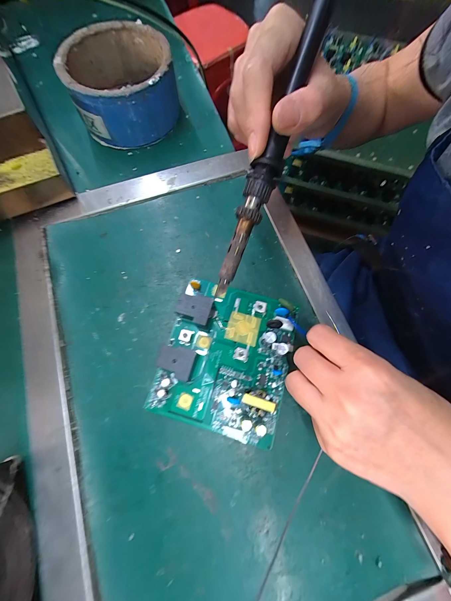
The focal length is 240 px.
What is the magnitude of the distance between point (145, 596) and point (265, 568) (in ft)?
0.29

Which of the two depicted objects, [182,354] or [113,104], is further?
[113,104]

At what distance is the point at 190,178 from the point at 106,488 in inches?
12.35

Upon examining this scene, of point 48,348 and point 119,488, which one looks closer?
point 119,488

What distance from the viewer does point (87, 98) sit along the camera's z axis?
0.25 m

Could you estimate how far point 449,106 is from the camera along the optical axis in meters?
0.21

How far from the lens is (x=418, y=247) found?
0.20 meters

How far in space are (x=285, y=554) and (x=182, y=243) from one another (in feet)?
0.93

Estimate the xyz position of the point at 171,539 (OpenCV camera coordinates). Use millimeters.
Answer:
(-42, 185, 187)

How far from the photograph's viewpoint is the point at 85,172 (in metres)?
0.29

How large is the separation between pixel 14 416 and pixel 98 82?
395 millimetres

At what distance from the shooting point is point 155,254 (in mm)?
261

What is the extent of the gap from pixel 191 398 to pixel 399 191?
0.94 meters

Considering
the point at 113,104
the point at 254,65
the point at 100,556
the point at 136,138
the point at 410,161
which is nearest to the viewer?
the point at 254,65

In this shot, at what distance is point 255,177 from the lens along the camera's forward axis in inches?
6.33

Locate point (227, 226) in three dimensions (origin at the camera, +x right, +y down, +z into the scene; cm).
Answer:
(0.3, -8.4, 27.3)

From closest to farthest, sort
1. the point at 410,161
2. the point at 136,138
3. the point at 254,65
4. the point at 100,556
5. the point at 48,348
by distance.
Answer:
1. the point at 254,65
2. the point at 100,556
3. the point at 48,348
4. the point at 136,138
5. the point at 410,161

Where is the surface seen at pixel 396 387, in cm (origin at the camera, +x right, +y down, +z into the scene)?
(9.6, 4.9, 13.6)

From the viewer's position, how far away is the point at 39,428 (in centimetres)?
20.5

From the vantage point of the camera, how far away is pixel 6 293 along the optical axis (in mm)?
243

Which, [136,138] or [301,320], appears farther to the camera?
[136,138]

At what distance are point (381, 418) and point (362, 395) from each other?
1.4 centimetres

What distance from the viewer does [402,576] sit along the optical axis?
0.18 meters
